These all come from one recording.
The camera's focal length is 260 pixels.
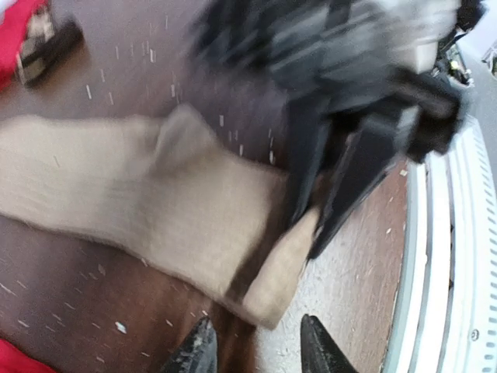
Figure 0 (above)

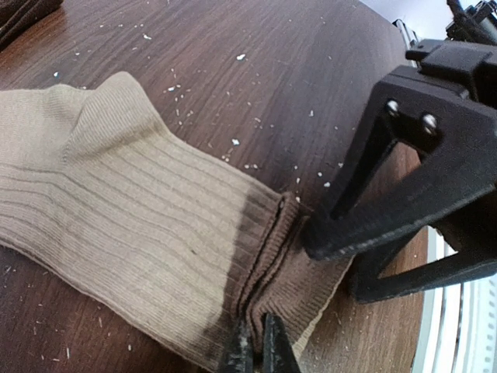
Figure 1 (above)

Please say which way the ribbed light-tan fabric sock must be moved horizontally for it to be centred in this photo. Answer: right
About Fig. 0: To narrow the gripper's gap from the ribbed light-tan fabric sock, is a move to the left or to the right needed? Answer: left
